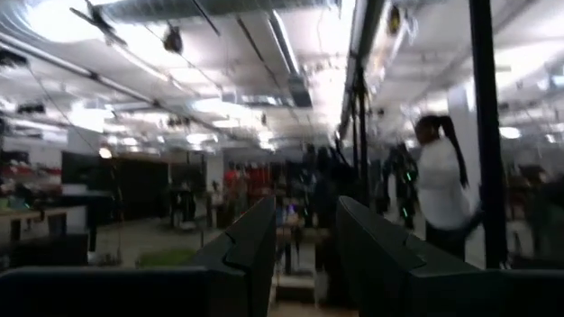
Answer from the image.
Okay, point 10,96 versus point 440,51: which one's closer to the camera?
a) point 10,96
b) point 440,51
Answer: b
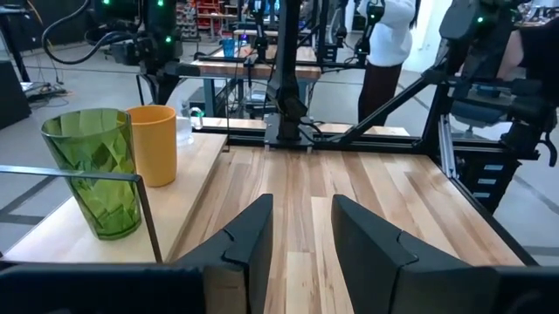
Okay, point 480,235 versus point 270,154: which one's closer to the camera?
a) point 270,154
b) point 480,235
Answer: b
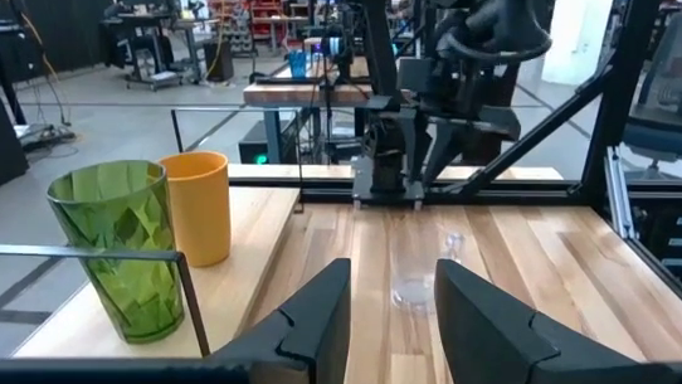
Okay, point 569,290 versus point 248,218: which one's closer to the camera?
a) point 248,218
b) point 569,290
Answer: b
